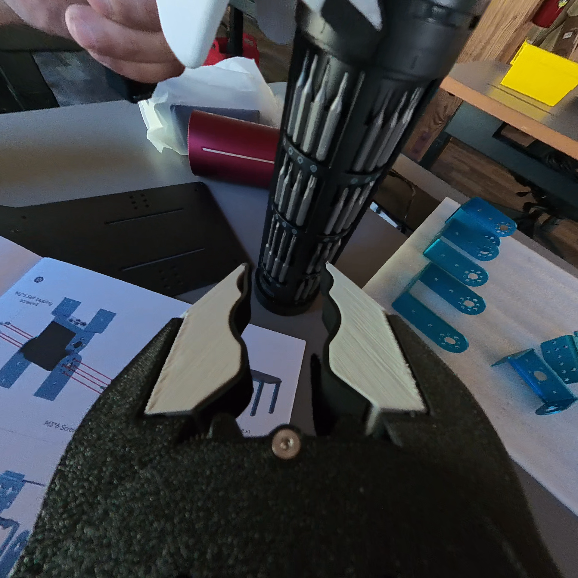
> Checking: how far is the red tube seen at <231, 156> from my camera right now?
approx. 240 mm
> Work out whether the manual seen at <37, 319> or the white foam sheet seen at <531, 438> is the more distant one.
the white foam sheet
> In this picture, how far from the camera is the holder seen at <325, 194>?
approx. 110 mm
> Does the spot at pixel <430, 396> sit beyond the 30 mm mark from the camera?
yep
